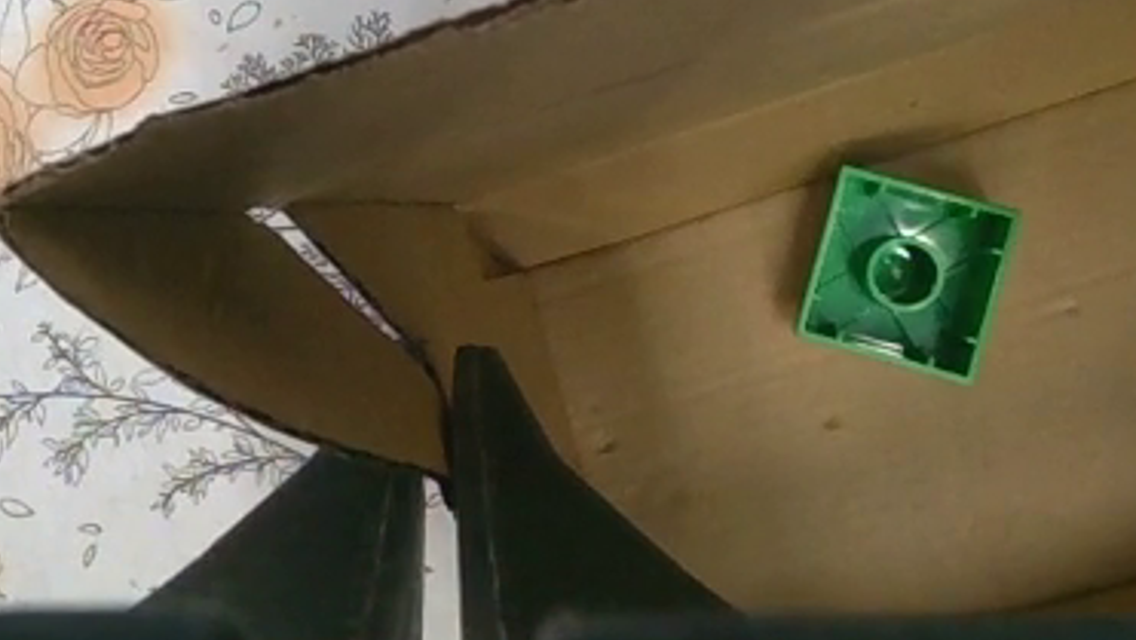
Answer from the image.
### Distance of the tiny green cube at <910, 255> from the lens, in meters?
About 0.240 m from the camera.

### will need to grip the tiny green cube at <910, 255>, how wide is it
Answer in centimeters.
I'd put it at 3.1 cm.

